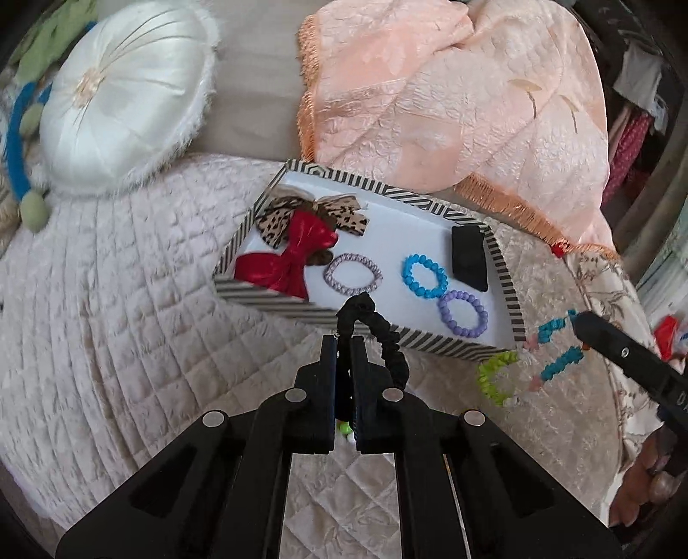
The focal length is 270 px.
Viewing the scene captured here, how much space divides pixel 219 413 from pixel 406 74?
45.7 cm

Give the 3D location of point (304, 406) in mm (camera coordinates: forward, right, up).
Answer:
(74, -11, -38)

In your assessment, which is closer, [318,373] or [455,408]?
[318,373]

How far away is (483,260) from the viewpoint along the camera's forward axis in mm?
316

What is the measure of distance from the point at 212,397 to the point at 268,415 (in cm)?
14.4

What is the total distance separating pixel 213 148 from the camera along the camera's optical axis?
1.404 feet

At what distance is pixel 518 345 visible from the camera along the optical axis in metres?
0.247

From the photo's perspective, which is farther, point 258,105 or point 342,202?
point 258,105

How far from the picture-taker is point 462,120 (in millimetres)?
344

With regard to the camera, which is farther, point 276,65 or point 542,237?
point 542,237

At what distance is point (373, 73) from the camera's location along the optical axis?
0.303m

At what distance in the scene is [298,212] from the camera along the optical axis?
266 millimetres

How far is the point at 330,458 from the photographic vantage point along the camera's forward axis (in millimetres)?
167

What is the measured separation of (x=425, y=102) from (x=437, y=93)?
0.030 m

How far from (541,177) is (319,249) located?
477mm

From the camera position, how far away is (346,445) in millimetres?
176

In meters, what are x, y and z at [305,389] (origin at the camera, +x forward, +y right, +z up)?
(0.083, -0.012, -0.036)
